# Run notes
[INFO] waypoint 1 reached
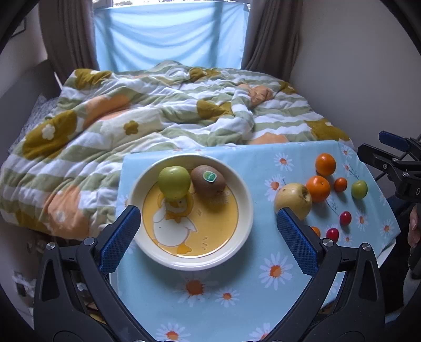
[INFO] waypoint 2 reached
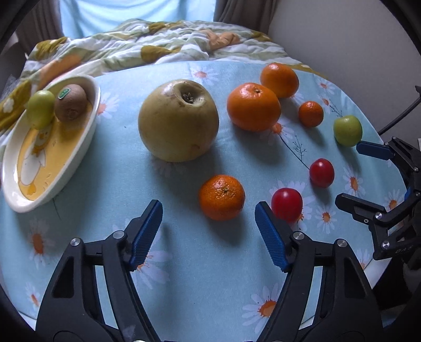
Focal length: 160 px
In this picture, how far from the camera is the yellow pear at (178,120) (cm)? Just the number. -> 10.7
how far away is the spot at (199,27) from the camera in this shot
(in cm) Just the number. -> 69.9
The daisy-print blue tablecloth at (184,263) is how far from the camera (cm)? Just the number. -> 11.1
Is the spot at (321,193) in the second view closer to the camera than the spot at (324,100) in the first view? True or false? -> true
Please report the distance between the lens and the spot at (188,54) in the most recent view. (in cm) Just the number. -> 43.8
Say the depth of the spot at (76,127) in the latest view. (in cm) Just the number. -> 14.7
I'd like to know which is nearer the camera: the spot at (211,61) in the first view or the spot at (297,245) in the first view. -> spot at (297,245) in the first view
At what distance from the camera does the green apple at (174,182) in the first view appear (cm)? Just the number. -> 24.4
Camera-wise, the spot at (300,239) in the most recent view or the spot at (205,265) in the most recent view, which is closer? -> spot at (300,239) in the most recent view
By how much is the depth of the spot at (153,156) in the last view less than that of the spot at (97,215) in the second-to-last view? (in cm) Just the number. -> 25.6
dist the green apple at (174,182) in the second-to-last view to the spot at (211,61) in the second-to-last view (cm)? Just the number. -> 140.5
